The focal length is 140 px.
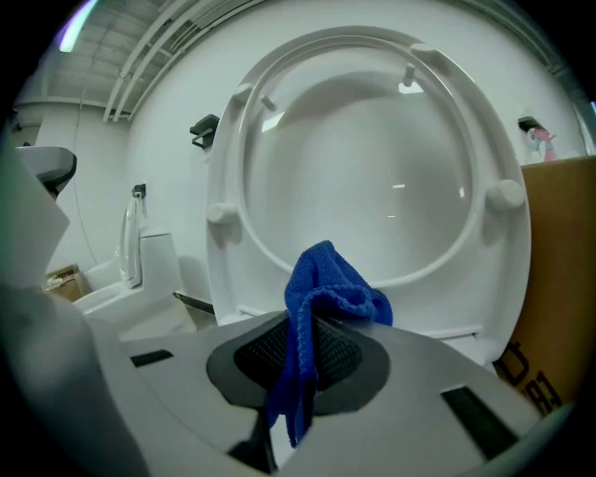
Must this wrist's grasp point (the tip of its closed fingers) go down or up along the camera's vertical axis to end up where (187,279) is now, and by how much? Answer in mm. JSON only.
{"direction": "down", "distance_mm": 239}

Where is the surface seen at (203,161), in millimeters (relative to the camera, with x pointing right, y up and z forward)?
(-541, 434, 623)

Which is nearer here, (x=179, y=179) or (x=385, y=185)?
(x=385, y=185)

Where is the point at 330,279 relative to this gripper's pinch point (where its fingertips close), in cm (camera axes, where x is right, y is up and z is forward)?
(3.0, 2.2, 0.3)

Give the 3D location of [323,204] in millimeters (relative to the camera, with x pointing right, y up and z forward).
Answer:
(29, 46, 178)

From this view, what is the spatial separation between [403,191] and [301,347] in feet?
0.616

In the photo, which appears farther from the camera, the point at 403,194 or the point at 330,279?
the point at 403,194

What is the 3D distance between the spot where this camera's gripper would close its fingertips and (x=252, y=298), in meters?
0.109

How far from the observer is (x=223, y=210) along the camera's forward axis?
158 millimetres

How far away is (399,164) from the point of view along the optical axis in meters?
0.138

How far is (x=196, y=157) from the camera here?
63.6 centimetres

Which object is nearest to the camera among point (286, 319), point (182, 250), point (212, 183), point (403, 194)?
point (286, 319)

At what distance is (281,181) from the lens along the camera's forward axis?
0.202 meters

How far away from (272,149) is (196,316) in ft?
3.682

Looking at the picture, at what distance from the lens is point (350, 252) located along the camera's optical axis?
164mm

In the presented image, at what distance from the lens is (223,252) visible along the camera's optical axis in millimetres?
196

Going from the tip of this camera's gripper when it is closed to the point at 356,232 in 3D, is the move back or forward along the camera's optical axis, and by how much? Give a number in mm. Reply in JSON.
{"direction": "forward", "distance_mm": 55}

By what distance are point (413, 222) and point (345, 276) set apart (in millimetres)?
106

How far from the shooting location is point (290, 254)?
0.195m

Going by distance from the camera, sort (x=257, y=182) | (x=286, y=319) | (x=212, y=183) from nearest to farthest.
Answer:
(x=286, y=319) < (x=212, y=183) < (x=257, y=182)

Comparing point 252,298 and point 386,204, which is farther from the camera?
point 252,298

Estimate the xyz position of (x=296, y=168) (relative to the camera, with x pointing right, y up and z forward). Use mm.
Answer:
(-7, 105, 192)

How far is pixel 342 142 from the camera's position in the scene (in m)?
0.165

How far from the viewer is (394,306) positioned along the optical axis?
12.3 cm

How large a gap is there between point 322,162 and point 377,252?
13.8 centimetres

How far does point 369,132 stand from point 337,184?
8.7 cm
